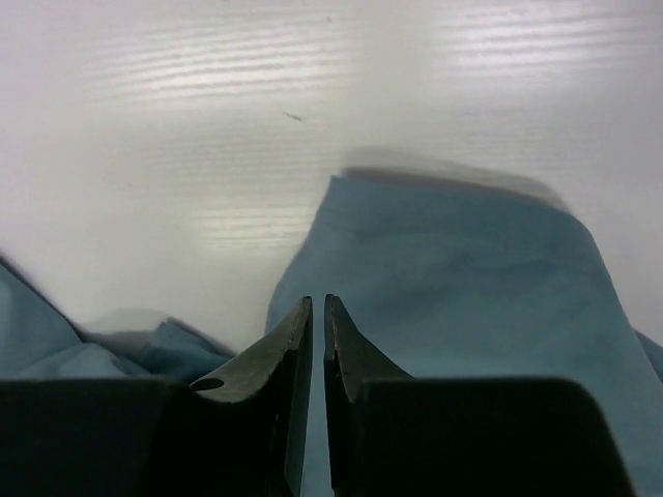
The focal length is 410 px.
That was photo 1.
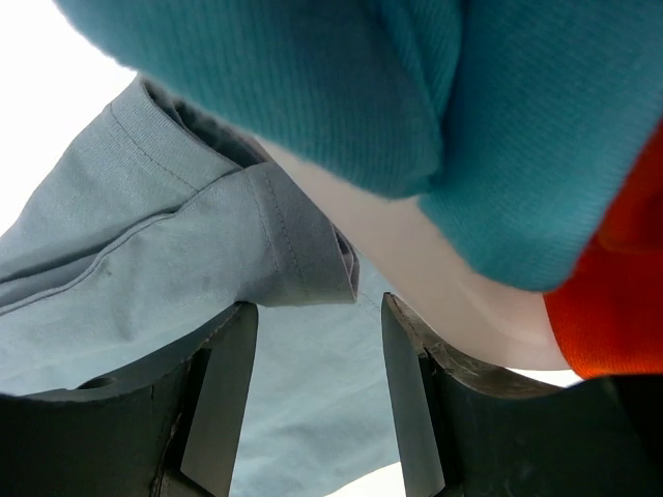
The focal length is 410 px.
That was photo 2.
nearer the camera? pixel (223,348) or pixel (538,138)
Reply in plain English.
Pixel (538,138) is closer.
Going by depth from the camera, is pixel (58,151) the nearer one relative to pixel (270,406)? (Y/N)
Y
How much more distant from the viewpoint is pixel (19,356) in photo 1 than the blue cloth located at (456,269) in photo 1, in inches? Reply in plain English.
I'd say 2.2 inches.
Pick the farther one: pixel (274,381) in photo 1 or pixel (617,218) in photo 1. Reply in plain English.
Pixel (617,218) in photo 1 is the more distant one.
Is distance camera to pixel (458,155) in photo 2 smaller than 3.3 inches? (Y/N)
Y
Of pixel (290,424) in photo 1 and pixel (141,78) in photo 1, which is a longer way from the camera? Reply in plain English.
Pixel (141,78) in photo 1 is deeper.
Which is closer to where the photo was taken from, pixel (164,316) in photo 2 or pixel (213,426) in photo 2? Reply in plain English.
Pixel (213,426) in photo 2 is closest.
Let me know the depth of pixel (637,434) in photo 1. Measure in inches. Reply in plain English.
That's 7.5 inches.
